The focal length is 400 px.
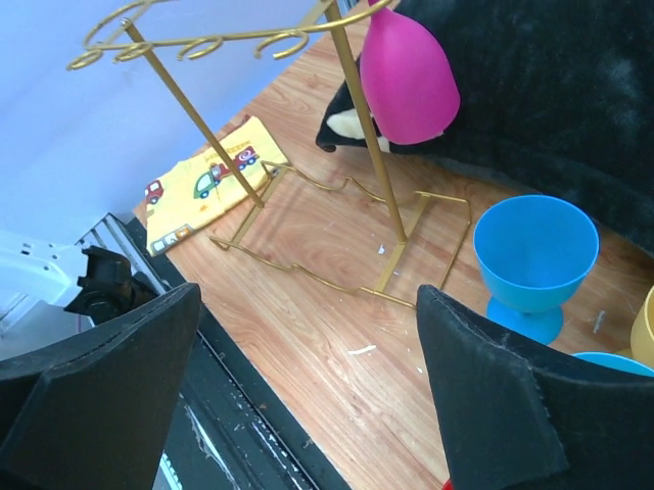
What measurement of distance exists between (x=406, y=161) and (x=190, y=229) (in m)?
0.372

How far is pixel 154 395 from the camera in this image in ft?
0.361

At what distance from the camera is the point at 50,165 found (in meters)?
0.697

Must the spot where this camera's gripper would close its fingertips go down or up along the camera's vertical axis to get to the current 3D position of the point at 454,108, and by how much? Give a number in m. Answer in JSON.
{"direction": "up", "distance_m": 0.144}

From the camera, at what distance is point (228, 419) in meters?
0.487

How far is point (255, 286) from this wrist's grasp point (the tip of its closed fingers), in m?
0.443

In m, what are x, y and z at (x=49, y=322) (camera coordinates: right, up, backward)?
(-0.496, -0.144, -0.710)

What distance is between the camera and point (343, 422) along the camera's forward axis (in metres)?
0.438

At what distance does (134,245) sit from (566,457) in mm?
775

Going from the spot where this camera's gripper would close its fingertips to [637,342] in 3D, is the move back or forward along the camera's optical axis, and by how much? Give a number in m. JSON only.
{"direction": "forward", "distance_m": 0.120}

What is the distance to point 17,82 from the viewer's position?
61.2 cm

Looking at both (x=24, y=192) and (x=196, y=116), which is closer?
(x=196, y=116)

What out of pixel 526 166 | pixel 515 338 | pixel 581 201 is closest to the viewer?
pixel 515 338

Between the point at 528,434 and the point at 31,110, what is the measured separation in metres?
0.806

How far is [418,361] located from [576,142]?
0.879ft

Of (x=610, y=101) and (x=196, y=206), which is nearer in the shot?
(x=610, y=101)

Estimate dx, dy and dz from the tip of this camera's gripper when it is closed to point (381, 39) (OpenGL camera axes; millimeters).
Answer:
(52, 182, -166)

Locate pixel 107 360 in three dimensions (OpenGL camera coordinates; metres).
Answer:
(-0.047, -0.026, -0.086)

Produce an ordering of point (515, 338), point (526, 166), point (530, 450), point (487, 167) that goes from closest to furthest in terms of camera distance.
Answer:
point (530, 450), point (515, 338), point (526, 166), point (487, 167)

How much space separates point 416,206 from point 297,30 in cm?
35.4

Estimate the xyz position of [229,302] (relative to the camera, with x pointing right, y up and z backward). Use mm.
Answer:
(-138, -88, -581)

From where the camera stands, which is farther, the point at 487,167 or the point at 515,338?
the point at 487,167

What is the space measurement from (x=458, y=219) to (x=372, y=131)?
0.230 metres

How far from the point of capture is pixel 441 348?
0.390 feet

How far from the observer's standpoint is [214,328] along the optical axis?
1.878 feet

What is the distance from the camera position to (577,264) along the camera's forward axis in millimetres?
306

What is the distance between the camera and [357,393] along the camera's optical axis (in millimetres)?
449
